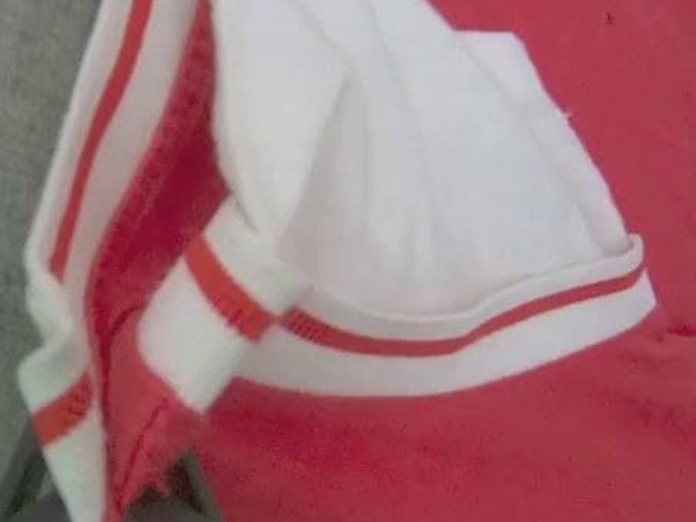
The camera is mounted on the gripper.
What's the range from the camera to the spot at pixel <555, 459>? Measure in inches. Roughly is fine. Don't use digits.

eight inches

How far apart are the spot at pixel <297, 471> and the spot at pixel <447, 168> in real space, point to point? Measure in inches. Roughly is fine. Don't use digits.

three inches

Find the distance between the spot at pixel <19, 70> and the camera. Measure in inches. Roughly is fine. Don't use digits.

five inches

At what distance from the camera does the spot at pixel <609, 117> appear? Measure in inches. Roughly is fine. Don't use digits.

nine inches

Which sits in front relative to the camera, the spot at pixel <297, 471> or the spot at pixel <522, 237>?

the spot at pixel <297, 471>

Say which is more distant from the camera: the spot at pixel <447, 168> or the spot at pixel <641, 122>.

the spot at pixel <641, 122>

